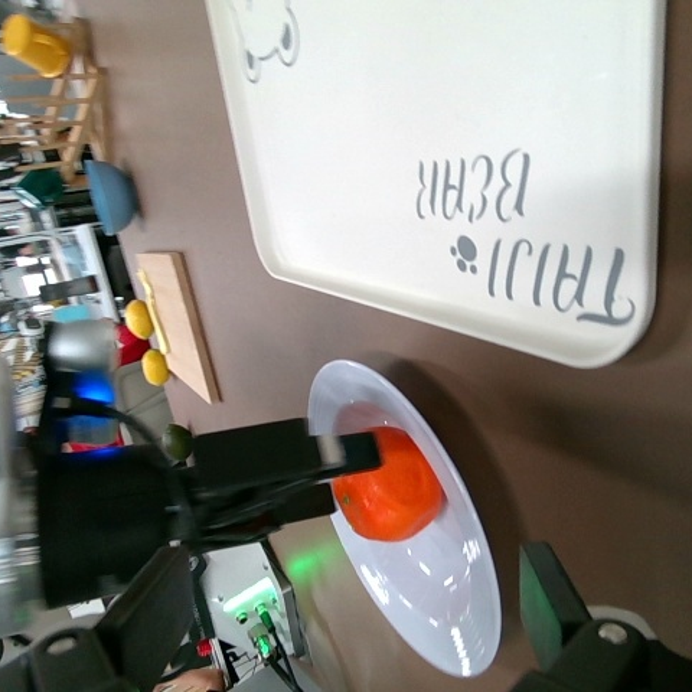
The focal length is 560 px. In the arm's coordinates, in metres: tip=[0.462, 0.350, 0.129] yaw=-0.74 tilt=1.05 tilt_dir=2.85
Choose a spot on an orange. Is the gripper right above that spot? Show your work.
Orange: at (388, 503)
Spot straight below the gripper: (633, 410)
Offset right in the picture ≈ -0.109 m
Offset up in the picture ≈ -0.112 m
Picture right, in the arm's axes = (cos(yaw), sin(yaw)) = (cos(-0.74), sin(-0.74)) = (0.738, -0.674)
Picture up, in the arm's axes = (-sin(yaw), cos(yaw)) = (0.674, 0.738)
Move = offset right × picture right + offset up × picture up = -0.109 × (0.738, -0.674) + (-0.112) × (0.674, 0.738) = (-0.156, -0.009) m
Goal = tip + move = (0.462, 0.350) + (-0.156, -0.009) = (0.306, 0.341) m
Length of the move = √((-0.156)² + (-0.009)²) = 0.156 m
Lined up (within 0.02 m)? 0.156 ≥ 0.02, so no
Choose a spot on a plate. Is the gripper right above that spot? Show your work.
Plate: at (430, 583)
Spot straight below the gripper: (633, 410)
Offset right in the picture ≈ -0.108 m
Offset up in the picture ≈ -0.207 m
Picture right, in the arm's axes = (cos(yaw), sin(yaw)) = (cos(-0.74), sin(-0.74)) = (0.738, -0.674)
Picture up, in the arm's axes = (-sin(yaw), cos(yaw)) = (0.674, 0.738)
Move = offset right × picture right + offset up × picture up = -0.108 × (0.738, -0.674) + (-0.207) × (0.674, 0.738) = (-0.219, -0.080) m
Goal = tip + move = (0.462, 0.350) + (-0.219, -0.080) = (0.243, 0.270) m
Length of the move = √((-0.219)² + (-0.080)²) = 0.233 m
Lined up (within 0.02 m)? 0.233 ≥ 0.02, so no
